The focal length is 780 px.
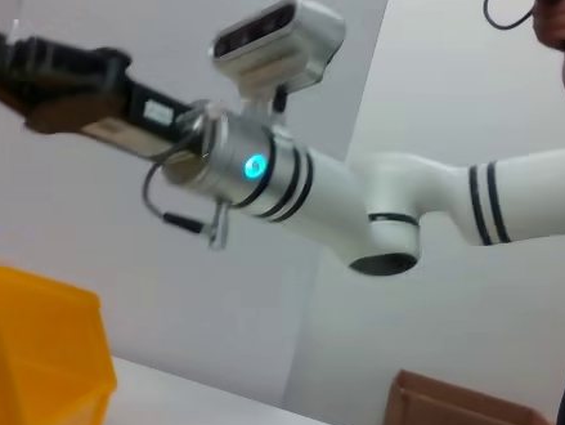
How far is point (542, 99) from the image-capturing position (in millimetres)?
2578

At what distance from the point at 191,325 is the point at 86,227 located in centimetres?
16.2

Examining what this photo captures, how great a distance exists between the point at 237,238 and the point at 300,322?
0.12m

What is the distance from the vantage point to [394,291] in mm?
2652

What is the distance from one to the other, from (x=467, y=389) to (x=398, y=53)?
1135mm

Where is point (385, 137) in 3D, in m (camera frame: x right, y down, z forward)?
(0.337, -0.248, 2.603)

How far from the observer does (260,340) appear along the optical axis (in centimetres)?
87.0

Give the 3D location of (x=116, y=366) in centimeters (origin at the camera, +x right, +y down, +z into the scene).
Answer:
(-17.6, 16.3, 82.4)

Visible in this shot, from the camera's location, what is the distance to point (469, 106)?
2.58 meters

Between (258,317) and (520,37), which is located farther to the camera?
(520,37)

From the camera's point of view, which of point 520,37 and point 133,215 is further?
point 520,37

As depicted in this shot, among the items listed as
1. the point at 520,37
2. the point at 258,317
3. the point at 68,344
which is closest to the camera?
the point at 68,344

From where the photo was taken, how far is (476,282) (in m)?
2.67

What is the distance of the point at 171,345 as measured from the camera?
87.4cm

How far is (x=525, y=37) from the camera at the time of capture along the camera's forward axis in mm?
2566

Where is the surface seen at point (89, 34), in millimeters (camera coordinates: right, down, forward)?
(-217, -201, 874)

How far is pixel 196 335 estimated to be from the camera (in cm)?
87.3

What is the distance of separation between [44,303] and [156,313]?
31.2cm

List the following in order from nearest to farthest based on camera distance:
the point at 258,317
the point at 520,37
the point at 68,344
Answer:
the point at 68,344
the point at 258,317
the point at 520,37

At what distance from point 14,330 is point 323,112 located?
431 millimetres

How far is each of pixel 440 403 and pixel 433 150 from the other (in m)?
0.81

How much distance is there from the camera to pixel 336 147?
2.864ft

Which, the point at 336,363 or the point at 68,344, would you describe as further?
the point at 336,363
